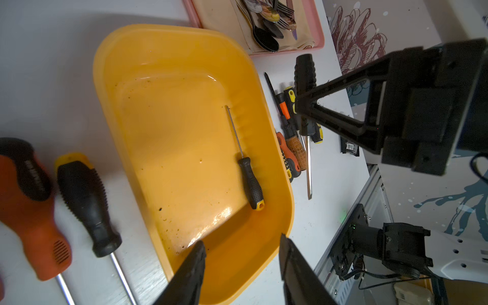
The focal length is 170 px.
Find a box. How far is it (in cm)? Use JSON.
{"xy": [211, 175], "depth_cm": 22.7}
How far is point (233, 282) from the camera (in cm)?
18.1
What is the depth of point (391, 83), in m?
0.093
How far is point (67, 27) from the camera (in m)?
0.161
